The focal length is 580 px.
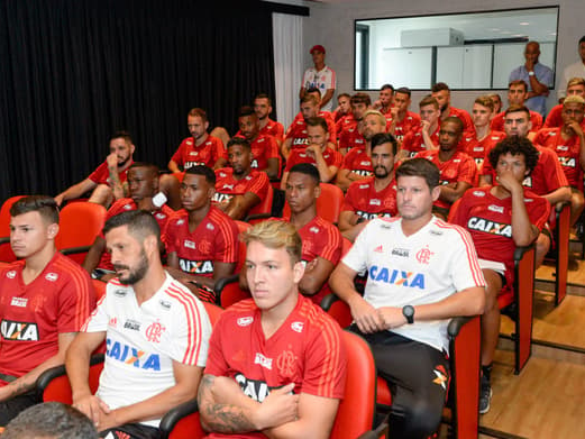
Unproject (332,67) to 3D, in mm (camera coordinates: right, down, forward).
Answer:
(659, -2468, 9449)

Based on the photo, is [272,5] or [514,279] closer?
[514,279]

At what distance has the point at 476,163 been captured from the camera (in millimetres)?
4868

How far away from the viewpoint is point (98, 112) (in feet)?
22.4

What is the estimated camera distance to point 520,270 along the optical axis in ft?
10.2

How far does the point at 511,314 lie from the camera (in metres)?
3.34

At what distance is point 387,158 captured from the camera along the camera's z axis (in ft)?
12.5

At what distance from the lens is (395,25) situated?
8.89m

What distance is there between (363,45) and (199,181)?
6607 millimetres

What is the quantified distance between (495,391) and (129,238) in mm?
2145

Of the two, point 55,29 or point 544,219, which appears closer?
point 544,219

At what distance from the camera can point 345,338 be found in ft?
6.12

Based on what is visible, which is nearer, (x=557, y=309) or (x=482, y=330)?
(x=482, y=330)

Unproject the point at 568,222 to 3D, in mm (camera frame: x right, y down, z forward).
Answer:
(1915, 23, 3989)

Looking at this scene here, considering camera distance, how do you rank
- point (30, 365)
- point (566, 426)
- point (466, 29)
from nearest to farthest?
point (30, 365) < point (566, 426) < point (466, 29)

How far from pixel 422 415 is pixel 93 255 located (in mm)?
2292

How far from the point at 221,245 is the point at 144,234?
1.15 meters

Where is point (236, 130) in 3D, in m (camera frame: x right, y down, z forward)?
(-0.85, -1.34, 8.80)

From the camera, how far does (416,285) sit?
248 centimetres

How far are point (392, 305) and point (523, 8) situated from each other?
21.8ft

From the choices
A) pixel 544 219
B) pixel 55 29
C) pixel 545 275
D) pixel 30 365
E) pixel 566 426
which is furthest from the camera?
pixel 55 29

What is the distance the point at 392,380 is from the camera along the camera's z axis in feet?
7.49

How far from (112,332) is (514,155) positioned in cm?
241
